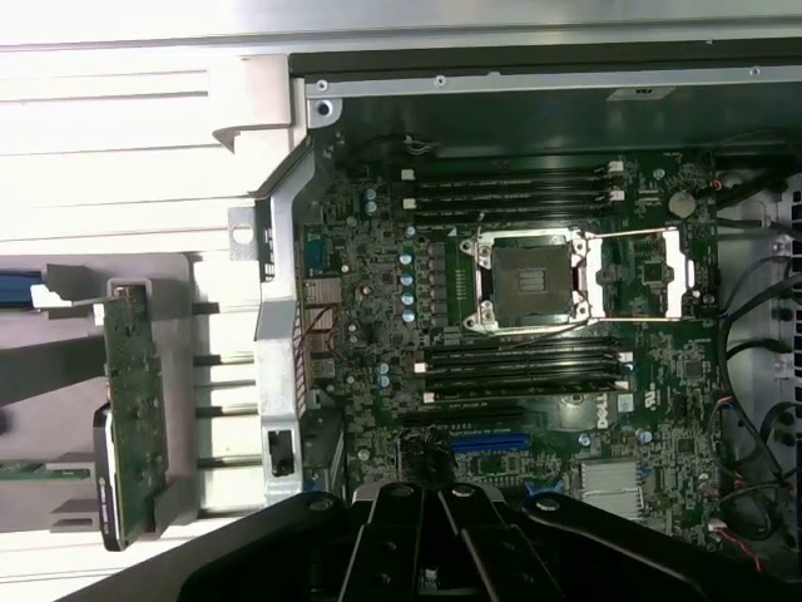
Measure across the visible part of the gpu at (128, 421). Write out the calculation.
Real size ≈ 16.4 cm
Endpoints: (122, 285), (134, 541)
Apparent size = √((134 − 122)² + (541 − 285)²) = 256 px
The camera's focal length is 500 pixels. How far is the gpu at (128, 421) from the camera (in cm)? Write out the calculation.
Distance = focal length × real size ÷ apparent size = 500 × 16.4 ÷ 256 = 32.0 cm
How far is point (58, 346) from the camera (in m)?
0.32
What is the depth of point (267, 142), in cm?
20.8
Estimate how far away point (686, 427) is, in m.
0.37
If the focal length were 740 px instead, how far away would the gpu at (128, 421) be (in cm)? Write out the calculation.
Distance = focal length × real size ÷ apparent size = 740 × 16.4 ÷ 256 = 47.4 cm
